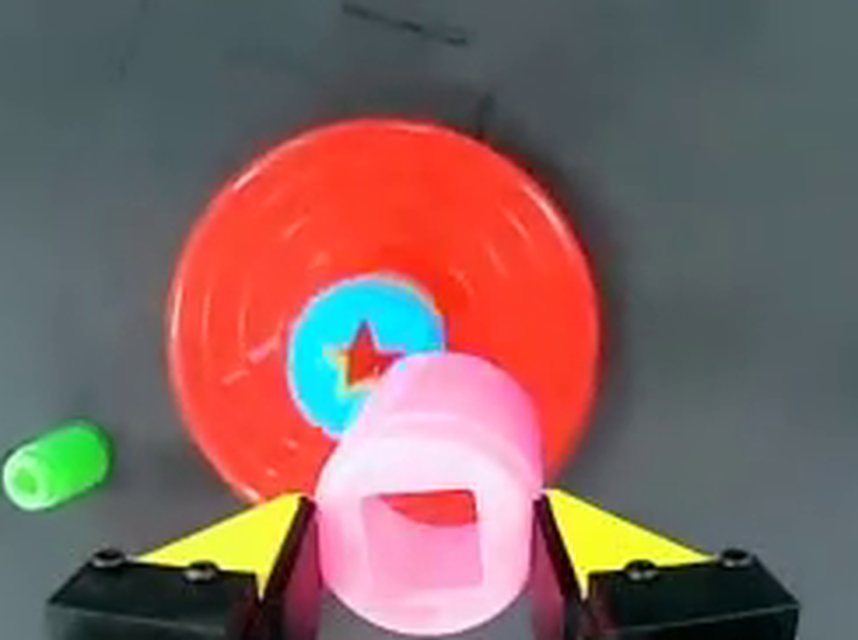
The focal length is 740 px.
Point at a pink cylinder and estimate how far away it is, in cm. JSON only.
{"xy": [446, 424], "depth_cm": 11.2}
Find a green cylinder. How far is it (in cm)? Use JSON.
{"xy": [57, 466], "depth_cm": 24.7}
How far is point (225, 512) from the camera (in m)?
0.29
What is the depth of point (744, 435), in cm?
29.9
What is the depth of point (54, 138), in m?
0.30
